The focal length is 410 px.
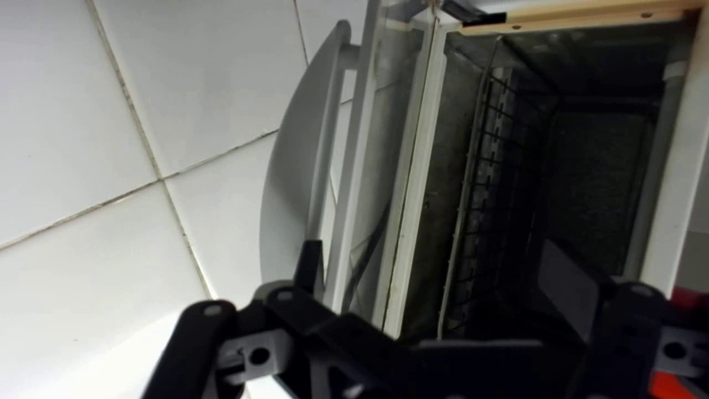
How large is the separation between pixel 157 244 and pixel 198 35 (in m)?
0.105

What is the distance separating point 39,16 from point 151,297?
0.130 metres

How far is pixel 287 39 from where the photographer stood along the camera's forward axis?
0.239 m

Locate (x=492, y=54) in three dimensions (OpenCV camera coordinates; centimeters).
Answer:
(10.9, -11.8, 32.5)

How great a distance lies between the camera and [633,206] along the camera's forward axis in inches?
16.06

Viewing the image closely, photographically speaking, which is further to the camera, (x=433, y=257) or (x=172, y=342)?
(x=433, y=257)

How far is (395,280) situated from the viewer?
1.065ft

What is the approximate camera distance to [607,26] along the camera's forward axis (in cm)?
24.5

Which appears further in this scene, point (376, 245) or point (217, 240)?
point (376, 245)

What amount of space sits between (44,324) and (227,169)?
10.6cm

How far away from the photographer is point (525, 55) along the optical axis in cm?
32.2

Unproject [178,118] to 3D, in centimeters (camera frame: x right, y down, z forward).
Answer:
(-8.7, -4.1, 19.8)

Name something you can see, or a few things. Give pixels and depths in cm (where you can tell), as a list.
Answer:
- pane [390, 105]
- tabletop [238, 72]: 21.8 cm
- handle [293, 167]
- oven door [379, 149]

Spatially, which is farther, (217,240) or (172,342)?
(217,240)

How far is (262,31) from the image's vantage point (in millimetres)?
225

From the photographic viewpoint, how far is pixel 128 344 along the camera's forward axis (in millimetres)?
200

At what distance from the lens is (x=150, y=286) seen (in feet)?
0.666

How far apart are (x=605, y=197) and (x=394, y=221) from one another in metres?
0.252
